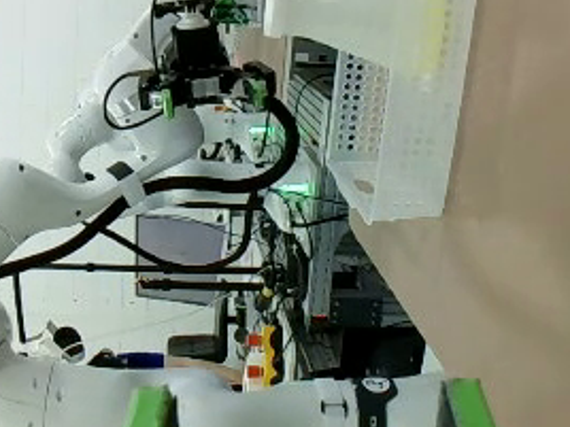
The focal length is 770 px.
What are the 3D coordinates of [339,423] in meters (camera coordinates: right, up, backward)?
(0.067, -0.260, -0.924)

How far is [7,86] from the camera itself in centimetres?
413.3

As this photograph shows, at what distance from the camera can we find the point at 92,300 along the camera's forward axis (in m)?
4.252

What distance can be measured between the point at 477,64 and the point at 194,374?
20.77 inches

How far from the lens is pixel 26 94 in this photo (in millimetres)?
4178

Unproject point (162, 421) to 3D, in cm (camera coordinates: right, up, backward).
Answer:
(-2.0, -3.4, -12.2)

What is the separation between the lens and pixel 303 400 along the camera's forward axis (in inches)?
36.69

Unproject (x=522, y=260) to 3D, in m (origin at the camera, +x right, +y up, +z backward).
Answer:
(0.180, -0.035, -0.566)

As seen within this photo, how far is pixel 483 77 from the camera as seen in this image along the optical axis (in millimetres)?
645

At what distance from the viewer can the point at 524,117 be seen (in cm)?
56.6

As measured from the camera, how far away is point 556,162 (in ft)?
1.704

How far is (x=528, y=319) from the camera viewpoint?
54.8 cm

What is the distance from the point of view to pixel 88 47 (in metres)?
4.184
